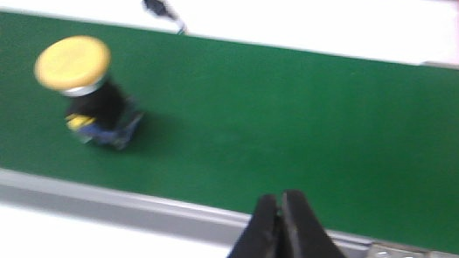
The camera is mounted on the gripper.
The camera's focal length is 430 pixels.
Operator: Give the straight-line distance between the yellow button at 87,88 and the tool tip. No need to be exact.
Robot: I'd put it at 0.17 meters.
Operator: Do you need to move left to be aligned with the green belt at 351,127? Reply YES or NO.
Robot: NO.
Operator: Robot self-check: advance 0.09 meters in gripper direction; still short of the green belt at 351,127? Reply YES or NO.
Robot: YES.
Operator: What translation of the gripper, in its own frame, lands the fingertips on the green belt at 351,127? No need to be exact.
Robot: Go 0.05 meters to the right, 0.05 meters down and 0.18 meters forward.
